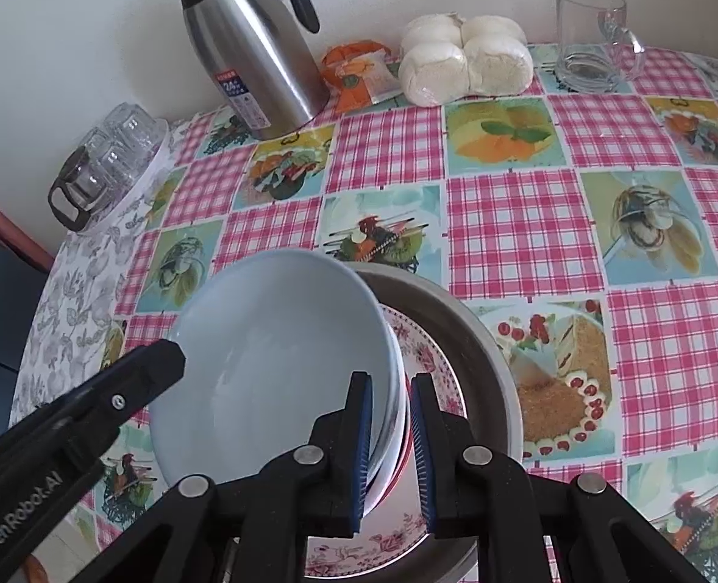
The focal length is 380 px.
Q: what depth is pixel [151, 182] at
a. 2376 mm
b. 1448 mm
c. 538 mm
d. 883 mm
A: c
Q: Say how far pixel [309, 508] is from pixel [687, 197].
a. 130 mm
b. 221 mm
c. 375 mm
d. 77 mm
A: c
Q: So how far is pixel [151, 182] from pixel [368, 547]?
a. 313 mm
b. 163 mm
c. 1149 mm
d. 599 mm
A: d
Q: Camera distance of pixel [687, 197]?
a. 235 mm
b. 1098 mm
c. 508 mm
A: a
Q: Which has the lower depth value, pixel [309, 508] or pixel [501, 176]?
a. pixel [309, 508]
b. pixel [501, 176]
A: a
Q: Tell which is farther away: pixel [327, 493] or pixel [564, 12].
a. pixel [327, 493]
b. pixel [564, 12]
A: b
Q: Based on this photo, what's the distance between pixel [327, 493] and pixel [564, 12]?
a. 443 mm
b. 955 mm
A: a
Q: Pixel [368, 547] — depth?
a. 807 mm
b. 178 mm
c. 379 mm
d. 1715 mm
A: b
